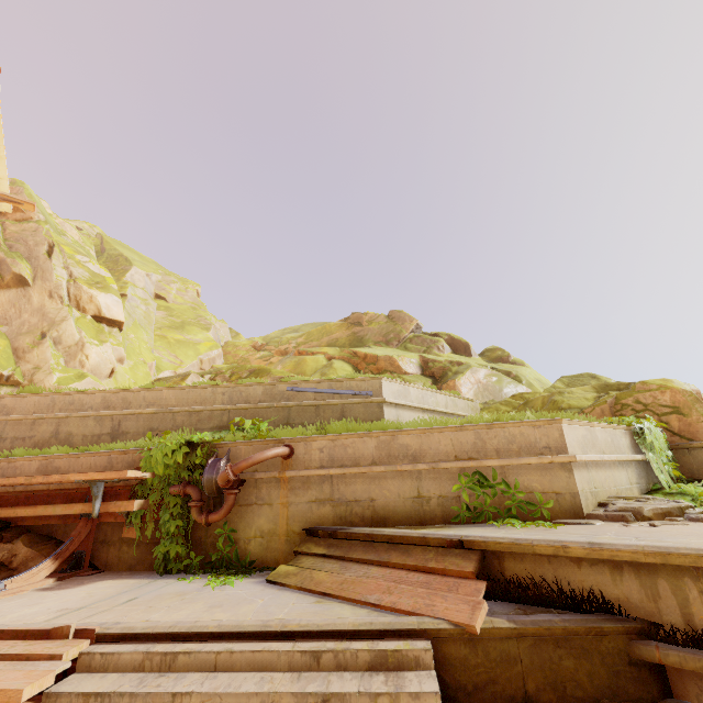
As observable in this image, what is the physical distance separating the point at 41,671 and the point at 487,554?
3915 millimetres

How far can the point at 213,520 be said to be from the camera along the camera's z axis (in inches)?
215

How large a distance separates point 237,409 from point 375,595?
213 inches

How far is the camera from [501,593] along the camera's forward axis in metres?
3.53

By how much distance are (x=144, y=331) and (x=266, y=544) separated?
14.9 meters

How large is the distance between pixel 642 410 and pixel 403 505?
6.45 meters

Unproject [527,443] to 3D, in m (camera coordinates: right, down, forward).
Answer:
(2.63, 1.37, 5.24)

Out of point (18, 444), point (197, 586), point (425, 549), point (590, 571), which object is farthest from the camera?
point (18, 444)

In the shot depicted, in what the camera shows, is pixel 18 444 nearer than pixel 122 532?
No

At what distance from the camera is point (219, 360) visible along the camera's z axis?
19.9m

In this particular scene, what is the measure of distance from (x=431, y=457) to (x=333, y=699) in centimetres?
334

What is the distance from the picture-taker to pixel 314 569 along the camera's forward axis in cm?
449

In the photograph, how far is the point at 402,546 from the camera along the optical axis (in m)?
4.30

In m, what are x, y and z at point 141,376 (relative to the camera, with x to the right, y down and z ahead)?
(-8.61, 1.01, 14.38)

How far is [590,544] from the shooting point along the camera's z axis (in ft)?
10.4

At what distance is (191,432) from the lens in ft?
26.0

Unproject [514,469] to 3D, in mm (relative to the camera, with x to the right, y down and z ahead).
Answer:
(2395, 1733, 5160)

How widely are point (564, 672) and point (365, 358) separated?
14065mm

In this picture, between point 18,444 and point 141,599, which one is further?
point 18,444

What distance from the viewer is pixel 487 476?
5.20 metres

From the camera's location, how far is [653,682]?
271 cm

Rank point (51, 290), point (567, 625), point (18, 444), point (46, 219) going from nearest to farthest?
1. point (567, 625)
2. point (18, 444)
3. point (51, 290)
4. point (46, 219)

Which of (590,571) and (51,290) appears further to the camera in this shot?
(51,290)
